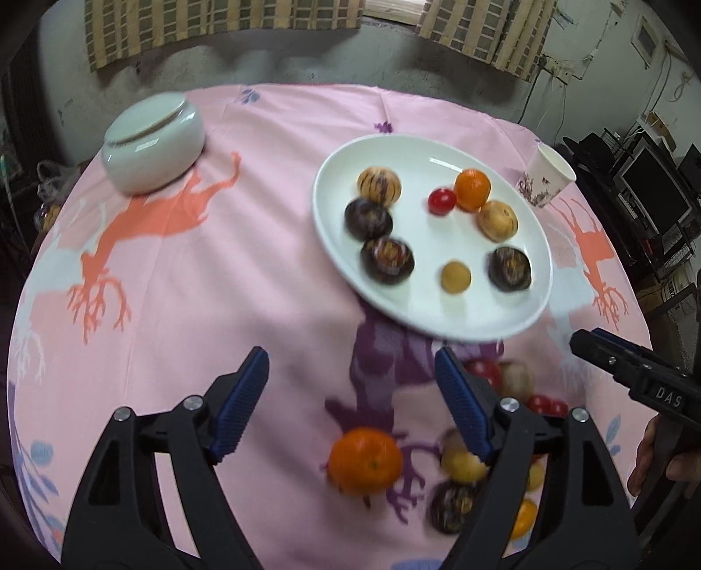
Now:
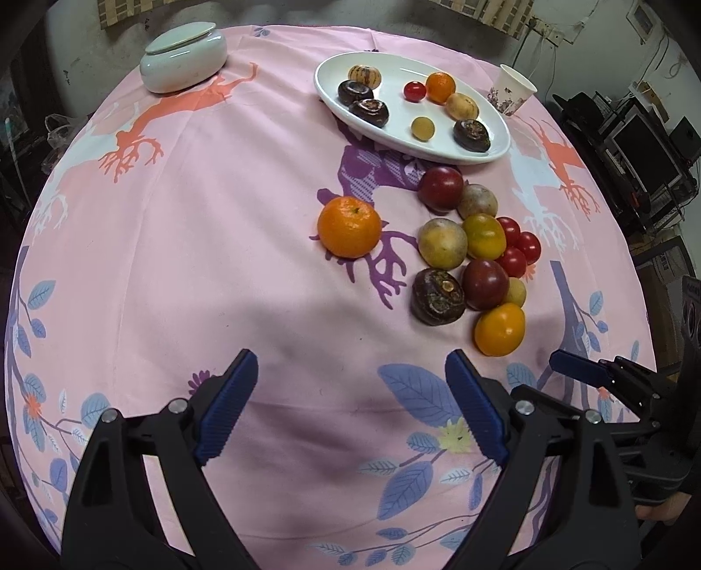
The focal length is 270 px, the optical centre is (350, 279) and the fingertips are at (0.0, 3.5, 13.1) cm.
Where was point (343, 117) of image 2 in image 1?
[354, 285]
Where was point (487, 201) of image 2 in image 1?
[522, 384]
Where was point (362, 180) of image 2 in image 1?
[379, 379]
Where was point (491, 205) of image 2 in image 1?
[526, 389]
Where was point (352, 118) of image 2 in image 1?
[367, 289]
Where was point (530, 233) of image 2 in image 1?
[560, 401]
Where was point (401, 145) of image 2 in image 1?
[432, 331]
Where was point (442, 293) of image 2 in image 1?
[459, 515]
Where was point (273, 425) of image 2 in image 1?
out of view
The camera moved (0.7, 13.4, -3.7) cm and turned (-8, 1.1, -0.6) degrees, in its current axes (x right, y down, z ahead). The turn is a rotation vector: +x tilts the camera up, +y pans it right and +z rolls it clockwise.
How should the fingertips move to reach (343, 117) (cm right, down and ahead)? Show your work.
Match in image 1: (354, 285)
Lens distortion: too large to triangulate
Estimated depth: about 23.1 cm
Right of the camera: about -0.7 cm
Down from the camera: about -15.9 cm
From the fingertips = (right, down, depth) - fingertips = (-0.7, -15.9, 23.1) - (0.0, 3.5, 13.1) = (-0.7, -19.4, 10.0) cm
Would the fingertips close on that exact spot? no
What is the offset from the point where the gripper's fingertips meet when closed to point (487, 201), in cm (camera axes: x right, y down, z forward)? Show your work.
Match in image 1: (522, 384)
Lens distortion: too large to triangulate
Estimated depth: about 21.4 cm
Right of the camera: about 12.4 cm
Down from the camera: about -7.0 cm
From the fingertips = (right, down, depth) - fingertips = (12.4, -7.0, 21.4) - (0.0, 3.5, 13.1) = (12.4, -10.5, 8.3) cm
Would the fingertips close on that exact spot? no
